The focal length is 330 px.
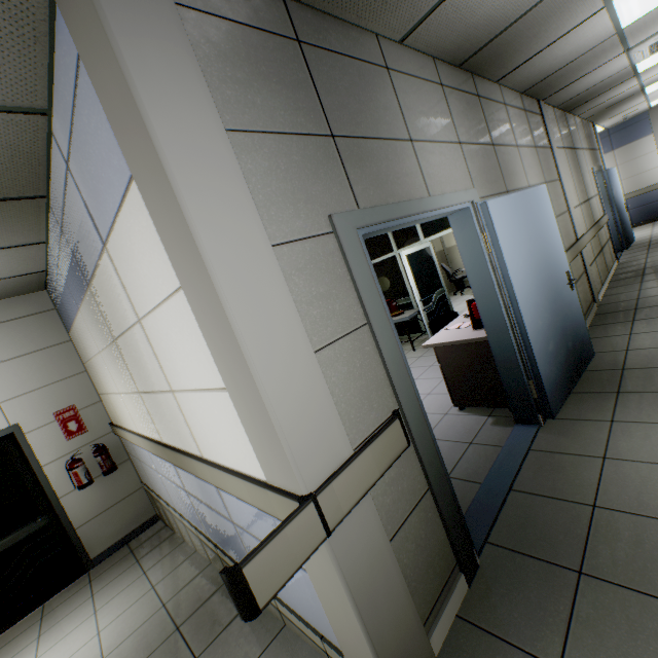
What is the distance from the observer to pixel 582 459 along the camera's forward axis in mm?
2449

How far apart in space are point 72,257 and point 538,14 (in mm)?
4346

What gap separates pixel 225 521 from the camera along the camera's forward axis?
2416mm

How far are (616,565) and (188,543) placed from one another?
13.5ft

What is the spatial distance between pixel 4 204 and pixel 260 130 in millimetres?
2313

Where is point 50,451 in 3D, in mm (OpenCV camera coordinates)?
(-3844, 1698, 4547)

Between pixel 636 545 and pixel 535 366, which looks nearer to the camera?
pixel 636 545

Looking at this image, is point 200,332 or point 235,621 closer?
point 200,332

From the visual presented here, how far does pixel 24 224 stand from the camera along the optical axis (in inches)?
110

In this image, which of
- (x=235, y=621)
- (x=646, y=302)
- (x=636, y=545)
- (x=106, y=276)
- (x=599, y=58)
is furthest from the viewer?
(x=646, y=302)

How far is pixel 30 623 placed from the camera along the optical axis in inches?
153

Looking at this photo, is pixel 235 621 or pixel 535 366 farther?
pixel 535 366

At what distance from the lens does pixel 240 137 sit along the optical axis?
1.36 m

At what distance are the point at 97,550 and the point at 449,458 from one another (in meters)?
5.12

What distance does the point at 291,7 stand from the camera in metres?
1.69

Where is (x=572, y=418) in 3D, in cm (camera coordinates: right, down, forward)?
(216, 80, 292)

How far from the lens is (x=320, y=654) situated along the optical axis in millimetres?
1894

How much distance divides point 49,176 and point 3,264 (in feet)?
5.94

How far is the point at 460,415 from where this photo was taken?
3.68 meters

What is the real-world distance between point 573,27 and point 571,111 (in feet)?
13.8

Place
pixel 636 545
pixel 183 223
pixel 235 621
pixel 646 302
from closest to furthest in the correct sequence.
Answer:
pixel 183 223 → pixel 636 545 → pixel 235 621 → pixel 646 302

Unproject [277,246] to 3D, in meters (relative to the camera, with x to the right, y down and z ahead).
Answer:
(-0.22, -0.35, 1.40)

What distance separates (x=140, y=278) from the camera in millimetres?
1795
